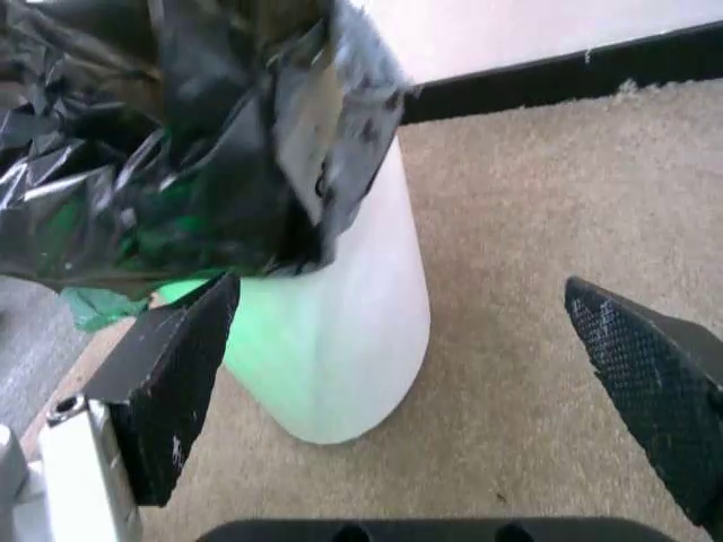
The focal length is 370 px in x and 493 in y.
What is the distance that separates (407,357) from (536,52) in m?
0.40

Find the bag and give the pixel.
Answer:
(170,148)

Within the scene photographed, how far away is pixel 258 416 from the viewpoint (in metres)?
0.43

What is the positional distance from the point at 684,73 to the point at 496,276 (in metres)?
0.32

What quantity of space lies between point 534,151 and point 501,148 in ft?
0.16

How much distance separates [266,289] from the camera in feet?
0.80

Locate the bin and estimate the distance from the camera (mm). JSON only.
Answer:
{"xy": [351, 340], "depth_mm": 295}

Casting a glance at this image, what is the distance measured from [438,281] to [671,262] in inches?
8.91

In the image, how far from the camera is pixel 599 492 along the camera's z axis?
0.27m

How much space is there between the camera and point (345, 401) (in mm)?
329

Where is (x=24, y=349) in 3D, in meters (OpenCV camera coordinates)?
(-0.650, 0.112, 0.702)

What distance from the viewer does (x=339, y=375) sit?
0.31 meters

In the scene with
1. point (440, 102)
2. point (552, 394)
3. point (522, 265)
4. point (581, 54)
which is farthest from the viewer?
point (440, 102)

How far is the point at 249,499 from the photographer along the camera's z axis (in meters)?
0.38

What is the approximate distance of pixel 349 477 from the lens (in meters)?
0.36

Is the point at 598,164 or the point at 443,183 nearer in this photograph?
the point at 598,164

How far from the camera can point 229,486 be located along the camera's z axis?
39.7 centimetres

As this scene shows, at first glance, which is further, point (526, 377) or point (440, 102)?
point (440, 102)

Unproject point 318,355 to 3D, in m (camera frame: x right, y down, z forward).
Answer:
(-0.032, 0.049, 0.289)
